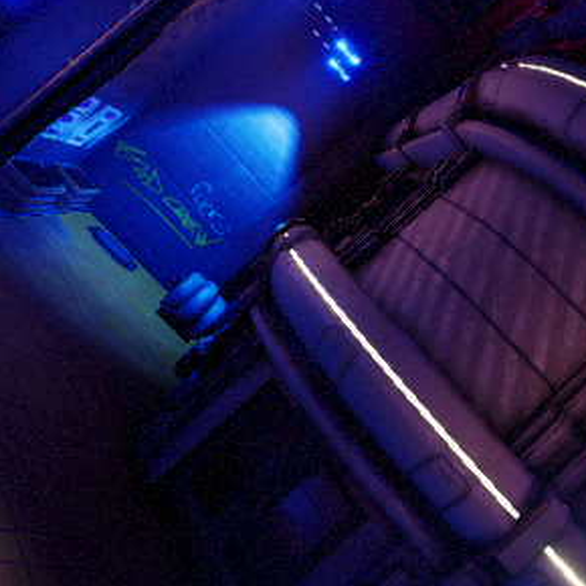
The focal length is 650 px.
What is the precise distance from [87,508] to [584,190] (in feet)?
25.9

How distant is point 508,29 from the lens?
18.4 meters

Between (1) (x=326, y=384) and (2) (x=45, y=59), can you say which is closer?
(1) (x=326, y=384)

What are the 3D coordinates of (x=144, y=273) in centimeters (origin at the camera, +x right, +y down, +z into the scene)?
(-440, -65, 2085)

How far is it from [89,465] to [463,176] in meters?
7.32

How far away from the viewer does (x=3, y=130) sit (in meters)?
3.04

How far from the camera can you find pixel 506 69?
32.2ft

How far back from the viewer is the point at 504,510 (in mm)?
7632

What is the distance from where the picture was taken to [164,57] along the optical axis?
17.6 metres

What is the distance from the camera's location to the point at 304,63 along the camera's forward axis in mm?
20488

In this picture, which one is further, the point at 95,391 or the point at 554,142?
the point at 95,391

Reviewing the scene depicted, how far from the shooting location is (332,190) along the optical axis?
68.9 ft

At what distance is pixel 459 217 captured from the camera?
32.3 ft

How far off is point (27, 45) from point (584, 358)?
11.9 m

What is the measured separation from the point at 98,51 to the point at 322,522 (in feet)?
25.9

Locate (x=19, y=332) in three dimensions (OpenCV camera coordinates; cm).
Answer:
(-438, 61, 1146)

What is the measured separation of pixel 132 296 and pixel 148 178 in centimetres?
465

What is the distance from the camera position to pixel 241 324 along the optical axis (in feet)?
52.5

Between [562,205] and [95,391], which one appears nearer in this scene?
[562,205]

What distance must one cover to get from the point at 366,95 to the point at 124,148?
7.78 meters

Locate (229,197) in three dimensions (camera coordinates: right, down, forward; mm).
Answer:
(-1886, -3116, 21083)

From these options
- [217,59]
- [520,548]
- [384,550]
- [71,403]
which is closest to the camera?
[520,548]

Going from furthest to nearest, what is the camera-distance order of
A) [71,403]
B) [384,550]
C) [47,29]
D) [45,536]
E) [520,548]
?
1. [47,29]
2. [71,403]
3. [384,550]
4. [45,536]
5. [520,548]
